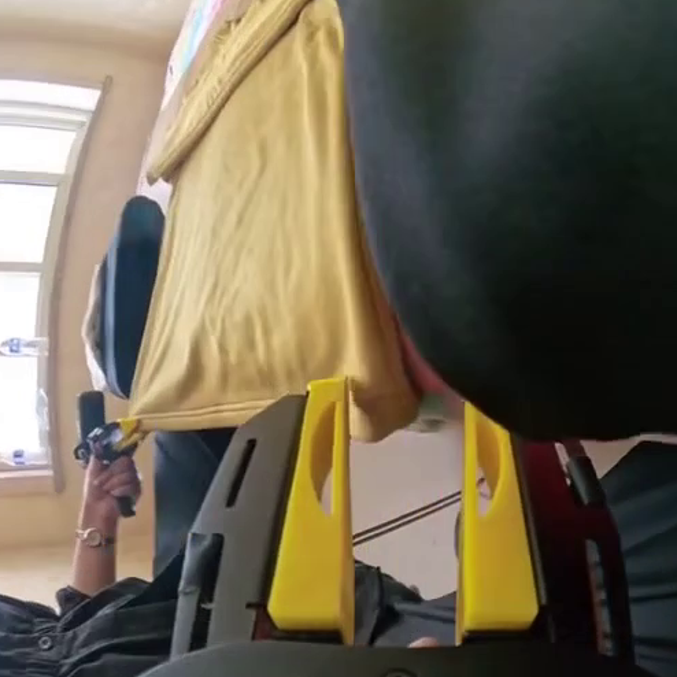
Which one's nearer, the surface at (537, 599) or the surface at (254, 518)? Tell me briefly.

I'd say the surface at (537, 599).

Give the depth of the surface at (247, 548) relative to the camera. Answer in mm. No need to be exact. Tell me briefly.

It's about 68 mm away.

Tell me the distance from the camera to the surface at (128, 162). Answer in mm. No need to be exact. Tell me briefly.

That's 1787 mm.

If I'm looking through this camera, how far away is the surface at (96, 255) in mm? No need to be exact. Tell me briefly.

It's about 1752 mm away.

